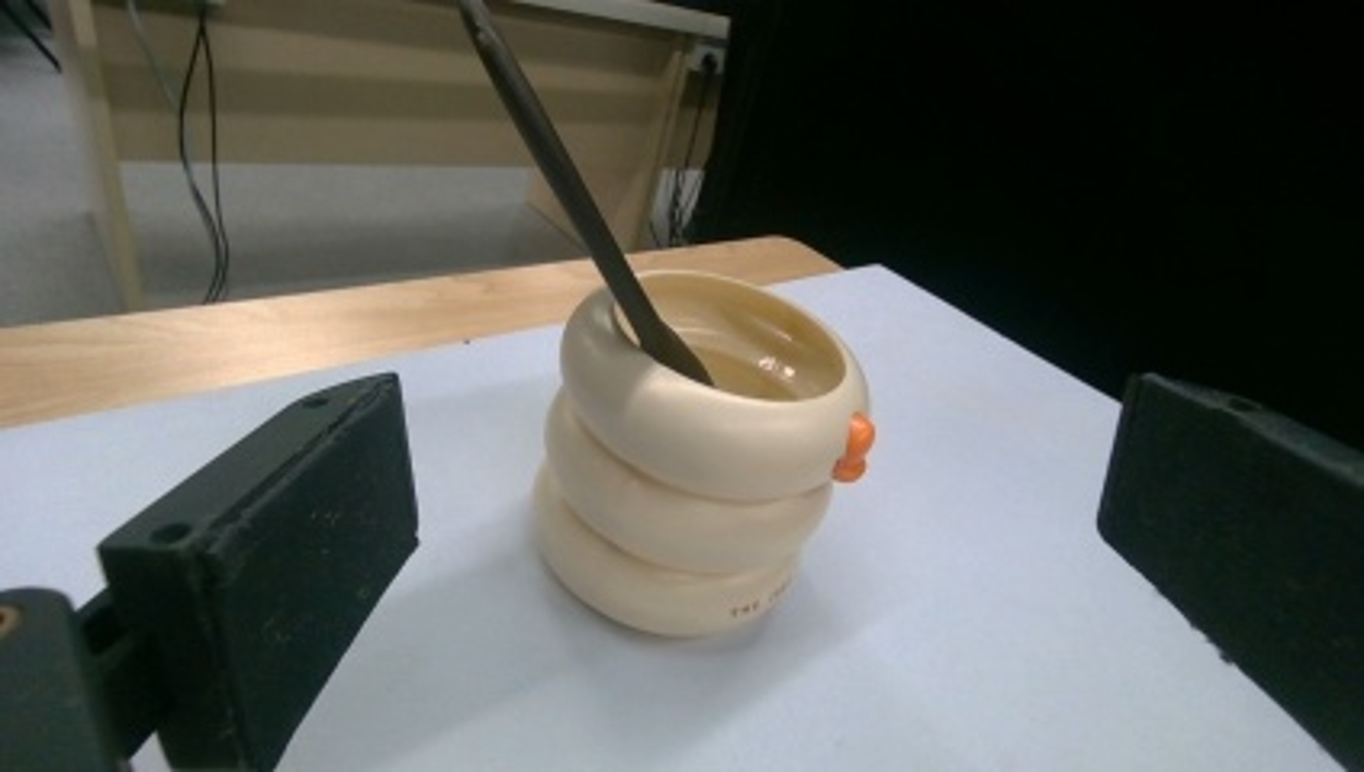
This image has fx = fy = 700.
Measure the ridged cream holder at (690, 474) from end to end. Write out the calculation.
Actual span ≈ 12.8 cm
Edge pixels: (671, 636), (736, 282)
Span in the image = √((736 − 671)² + (636 − 282)²) = 360 px
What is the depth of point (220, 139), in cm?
123.4
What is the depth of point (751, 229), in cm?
157.3
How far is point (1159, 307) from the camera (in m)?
1.068
